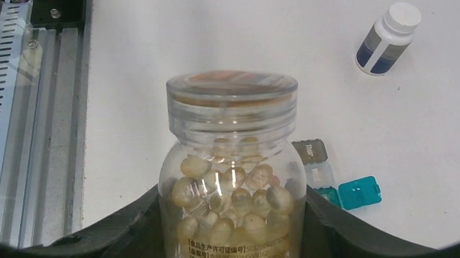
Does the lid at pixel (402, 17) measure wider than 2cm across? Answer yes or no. yes
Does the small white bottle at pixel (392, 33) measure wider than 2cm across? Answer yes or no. yes
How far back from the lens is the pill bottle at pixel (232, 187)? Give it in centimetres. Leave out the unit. 8.8
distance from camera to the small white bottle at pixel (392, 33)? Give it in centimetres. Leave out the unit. 37.2
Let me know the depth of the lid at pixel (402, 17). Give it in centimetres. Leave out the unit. 36.3
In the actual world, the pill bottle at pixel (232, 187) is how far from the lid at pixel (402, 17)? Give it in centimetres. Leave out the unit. 37.5
